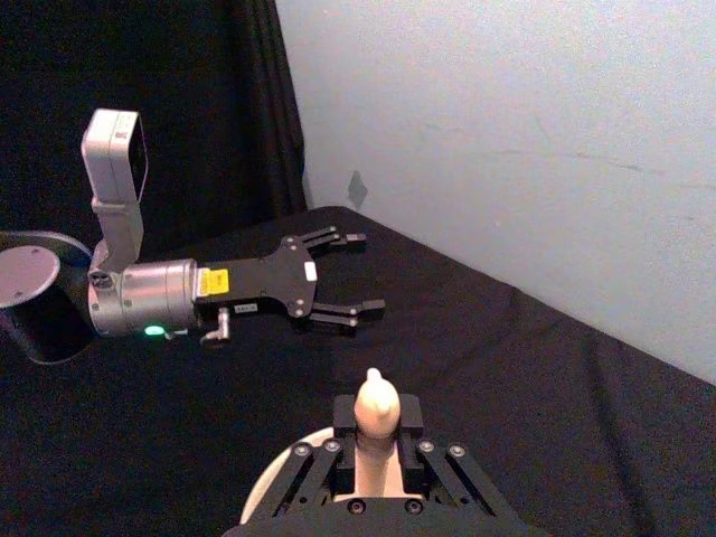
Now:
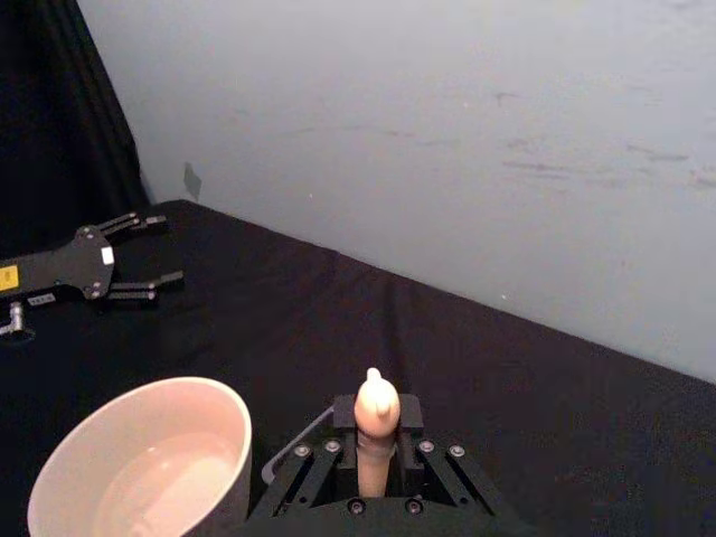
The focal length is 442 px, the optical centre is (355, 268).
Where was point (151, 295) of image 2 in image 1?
[353, 322]
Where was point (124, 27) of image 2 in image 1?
[320, 33]
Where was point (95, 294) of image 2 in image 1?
[298, 312]
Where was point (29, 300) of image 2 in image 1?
[235, 307]
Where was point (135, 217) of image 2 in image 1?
[335, 232]
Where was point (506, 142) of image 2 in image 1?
out of view
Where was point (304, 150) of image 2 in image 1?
[502, 174]
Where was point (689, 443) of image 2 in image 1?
out of view
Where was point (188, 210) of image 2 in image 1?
[350, 219]
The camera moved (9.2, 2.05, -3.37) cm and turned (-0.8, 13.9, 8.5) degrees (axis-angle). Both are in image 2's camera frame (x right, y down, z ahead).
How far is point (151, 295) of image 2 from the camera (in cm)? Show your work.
Same point in image 1: (353, 322)
Lens distortion: small
With the camera's turn undone = (353, 322) rotated by (0.8, -13.9, -8.5) degrees = (252, 325)
Disparity in x = 252 - 151 = 101 px
Pixels from centre = 252 - 355 = -103 px
Depth = (focal length * move right - pixels from centre * move ahead) / disparity = (442 * 9.2 - (-103) * (-3.37)) / 101 = (4066.4 - 347.11) / 101 = 3719.29 / 101 = 36.8 cm
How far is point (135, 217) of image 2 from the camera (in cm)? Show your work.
Same point in image 1: (335, 232)
Lens distortion: small
With the camera's turn undone = (335, 232) rotated by (0.8, -13.9, -8.5) degrees = (219, 236)
Disparity in x = 219 - 135 = 84 px
Pixels from centre = 219 - 355 = -136 px
Depth = (focal length * move right - pixels from centre * move ahead) / disparity = (442 * 9.2 - (-136) * (-3.37)) / 84 = (4066.4 - 458.32) / 84 = 3608.08 / 84 = 43.0 cm
